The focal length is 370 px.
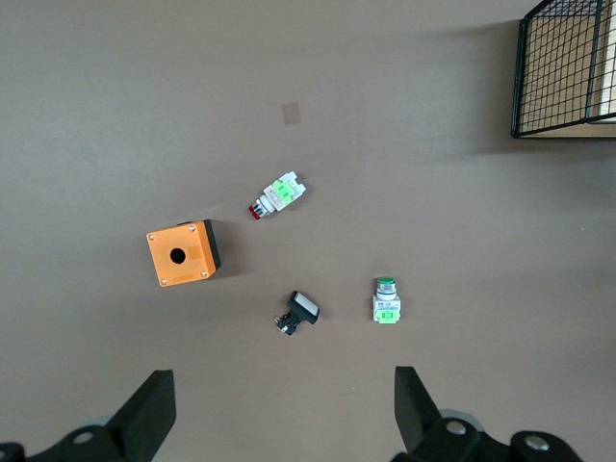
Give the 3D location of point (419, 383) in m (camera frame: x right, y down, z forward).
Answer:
(0.039, 0.053, 0.133)

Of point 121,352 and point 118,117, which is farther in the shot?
point 121,352

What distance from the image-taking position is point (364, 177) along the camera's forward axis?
1.775ft

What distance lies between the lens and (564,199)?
1.765 feet

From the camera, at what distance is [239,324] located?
0.585 meters

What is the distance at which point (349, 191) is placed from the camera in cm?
54.5

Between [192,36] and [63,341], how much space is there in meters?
0.514

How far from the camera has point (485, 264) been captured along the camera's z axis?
0.557 metres

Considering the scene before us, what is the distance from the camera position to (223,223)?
558 millimetres

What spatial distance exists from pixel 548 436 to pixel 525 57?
55.2 centimetres

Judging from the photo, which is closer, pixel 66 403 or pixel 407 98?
pixel 407 98

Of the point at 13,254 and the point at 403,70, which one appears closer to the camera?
the point at 403,70

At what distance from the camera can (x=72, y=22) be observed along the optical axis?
0.517m

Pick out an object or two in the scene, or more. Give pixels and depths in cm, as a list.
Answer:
- red button (277, 197): 52.7 cm

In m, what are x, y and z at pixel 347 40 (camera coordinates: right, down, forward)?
(0.051, -0.267, 0.510)

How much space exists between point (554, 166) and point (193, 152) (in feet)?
1.709

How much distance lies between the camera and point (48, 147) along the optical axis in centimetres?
54.7

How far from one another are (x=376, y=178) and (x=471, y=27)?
23.9 centimetres
